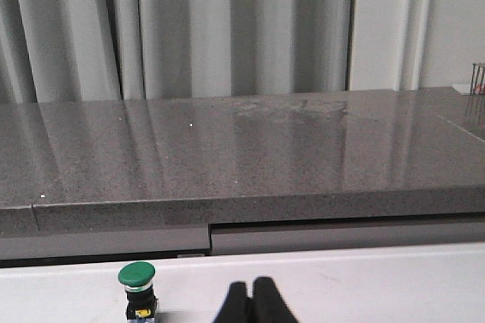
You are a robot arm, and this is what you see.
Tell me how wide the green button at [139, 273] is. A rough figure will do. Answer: 4 centimetres wide.
